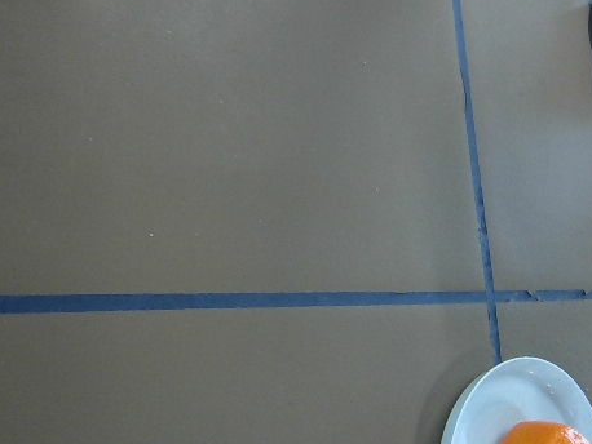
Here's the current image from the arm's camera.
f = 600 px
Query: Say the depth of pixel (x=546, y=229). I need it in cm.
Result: 56.1 cm.
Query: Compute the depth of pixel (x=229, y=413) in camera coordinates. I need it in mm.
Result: 364 mm.
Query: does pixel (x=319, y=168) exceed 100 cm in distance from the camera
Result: No.
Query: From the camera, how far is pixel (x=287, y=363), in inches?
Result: 15.5 in.
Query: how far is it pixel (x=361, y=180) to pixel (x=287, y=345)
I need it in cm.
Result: 13.9 cm.
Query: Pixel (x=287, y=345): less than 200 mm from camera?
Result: No.
